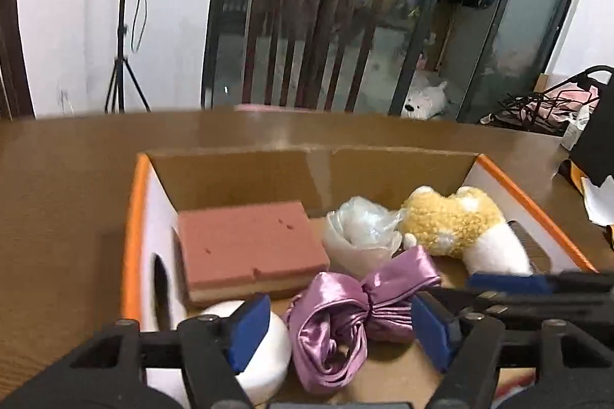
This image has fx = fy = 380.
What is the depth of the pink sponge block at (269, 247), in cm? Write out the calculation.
Physical size ≈ 10.2 cm
Edges: (181, 259), (321, 241)
Size in the image = sqrt((321 - 181)^2 + (259 - 241)^2) = 141 px
Distance = focal length * physical size / size in the image = 380 * 10.2 / 141 = 27.5 cm
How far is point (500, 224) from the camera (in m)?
0.32
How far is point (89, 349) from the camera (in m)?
0.07
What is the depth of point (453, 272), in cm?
33.2
